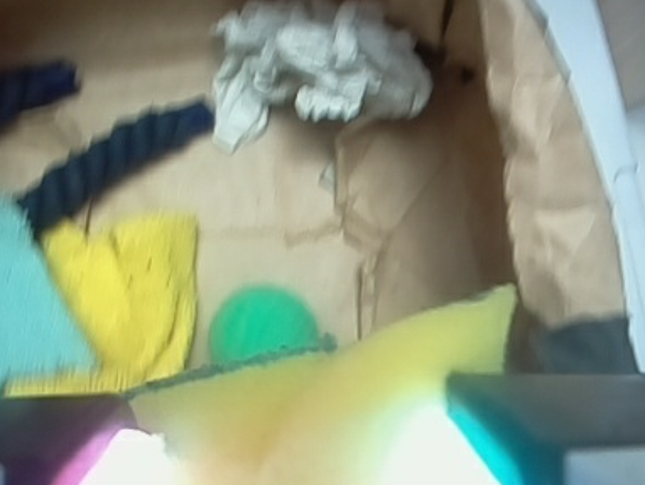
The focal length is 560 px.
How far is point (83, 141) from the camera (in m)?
0.22
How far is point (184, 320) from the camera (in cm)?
19.8
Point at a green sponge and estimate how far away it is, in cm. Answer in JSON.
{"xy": [264, 321], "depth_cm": 19.4}
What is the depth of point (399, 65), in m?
0.19
